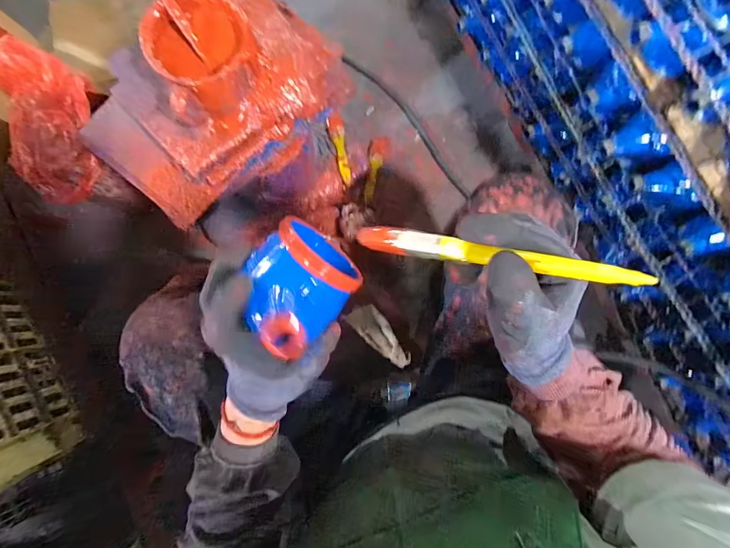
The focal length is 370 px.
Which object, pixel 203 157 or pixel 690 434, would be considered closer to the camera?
pixel 203 157

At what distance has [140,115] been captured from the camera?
574 mm

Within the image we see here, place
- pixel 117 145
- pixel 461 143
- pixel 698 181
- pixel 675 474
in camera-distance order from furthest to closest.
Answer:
1. pixel 461 143
2. pixel 117 145
3. pixel 698 181
4. pixel 675 474

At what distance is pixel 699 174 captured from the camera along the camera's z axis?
50.1 centimetres

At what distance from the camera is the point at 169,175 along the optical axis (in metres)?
0.581

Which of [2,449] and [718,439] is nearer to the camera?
[2,449]

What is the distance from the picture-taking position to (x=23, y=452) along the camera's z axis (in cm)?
56.1

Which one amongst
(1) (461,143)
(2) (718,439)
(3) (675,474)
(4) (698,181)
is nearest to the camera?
(3) (675,474)

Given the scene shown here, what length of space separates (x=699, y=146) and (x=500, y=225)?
485mm

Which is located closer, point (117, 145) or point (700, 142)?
point (700, 142)

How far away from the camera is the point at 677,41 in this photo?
0.419 meters

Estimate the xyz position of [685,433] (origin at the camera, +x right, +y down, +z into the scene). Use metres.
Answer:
(0.627, 0.313, 0.728)

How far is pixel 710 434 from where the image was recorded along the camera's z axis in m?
0.680

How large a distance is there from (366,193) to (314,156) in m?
0.146

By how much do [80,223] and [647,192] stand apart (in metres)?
1.155

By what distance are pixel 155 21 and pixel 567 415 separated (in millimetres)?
647

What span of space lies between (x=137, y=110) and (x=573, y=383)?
679mm

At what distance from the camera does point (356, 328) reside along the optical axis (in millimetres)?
838

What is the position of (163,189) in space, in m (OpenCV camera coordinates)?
(-0.320, -0.133, 0.588)

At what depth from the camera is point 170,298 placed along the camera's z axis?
15.70 inches

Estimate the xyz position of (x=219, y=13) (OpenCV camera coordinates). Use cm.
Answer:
(-19.8, -35.5, 50.6)

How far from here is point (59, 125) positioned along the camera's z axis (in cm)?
60.0

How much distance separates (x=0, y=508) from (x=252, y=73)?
3.007ft
